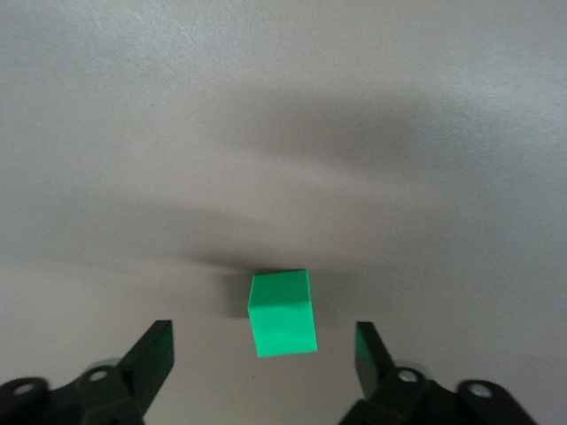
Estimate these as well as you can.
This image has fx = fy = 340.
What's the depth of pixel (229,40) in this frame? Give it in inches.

6.4 inches

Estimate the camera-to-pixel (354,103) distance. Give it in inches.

6.8 inches

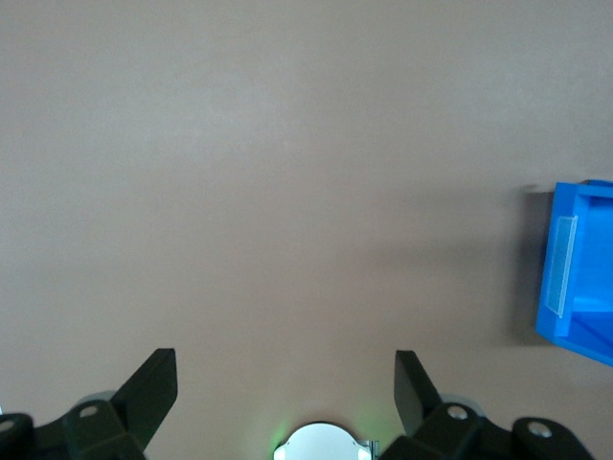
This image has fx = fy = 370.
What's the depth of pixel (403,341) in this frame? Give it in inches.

25.8 inches

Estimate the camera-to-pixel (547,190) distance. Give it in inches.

22.7 inches

